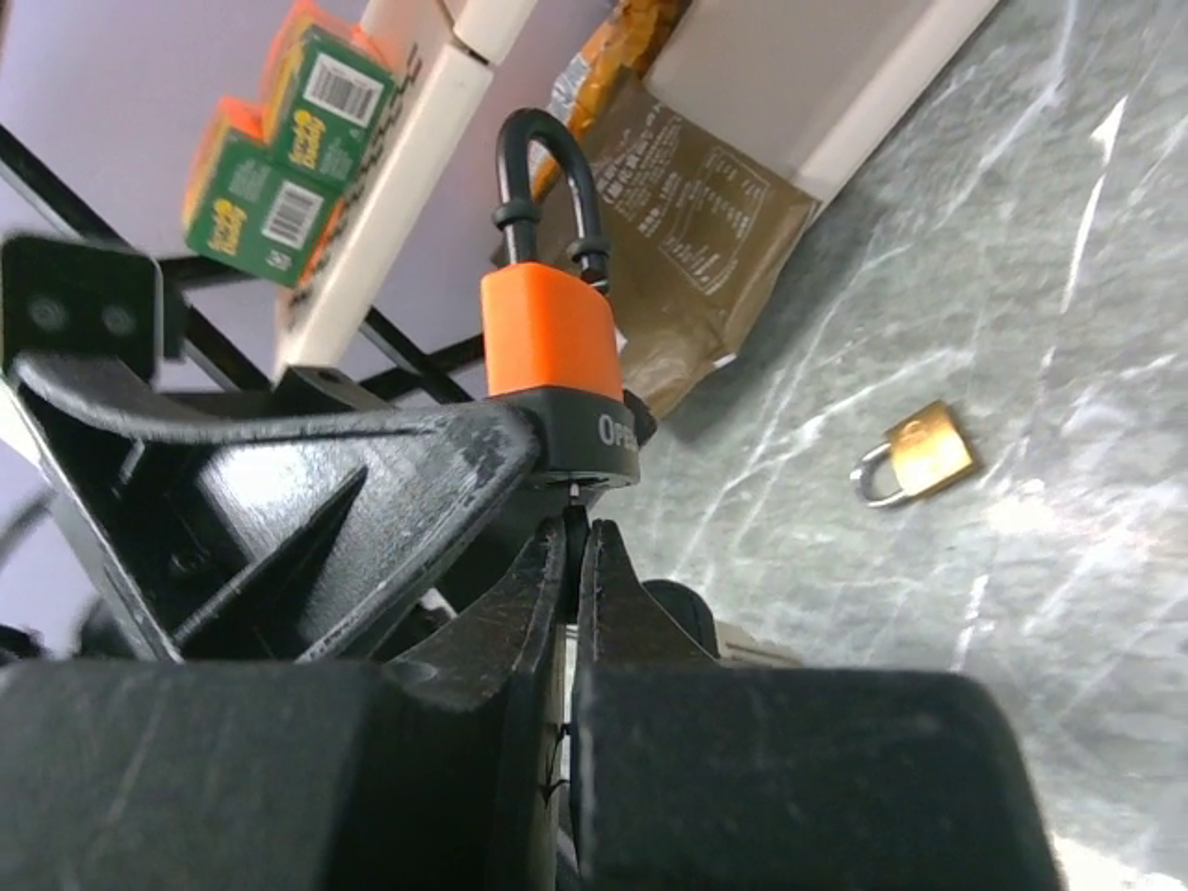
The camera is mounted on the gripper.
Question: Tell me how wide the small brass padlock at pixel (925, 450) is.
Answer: 1.4 inches

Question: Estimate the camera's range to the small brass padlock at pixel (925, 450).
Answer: 13.1 inches

